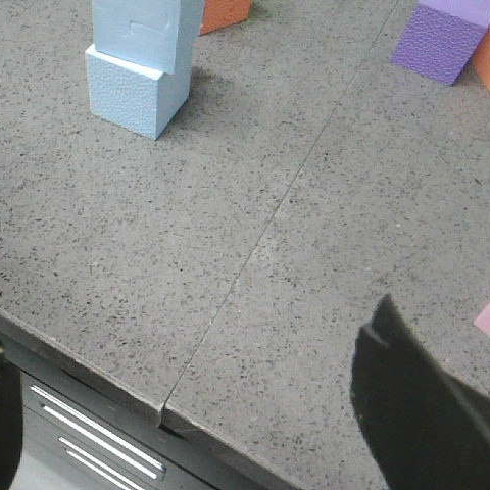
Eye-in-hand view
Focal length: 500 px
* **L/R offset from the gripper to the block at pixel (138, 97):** left: 3.0 centimeters
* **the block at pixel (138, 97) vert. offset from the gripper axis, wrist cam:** up: 3.4 centimeters
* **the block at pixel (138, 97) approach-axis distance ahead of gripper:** 28.3 centimeters
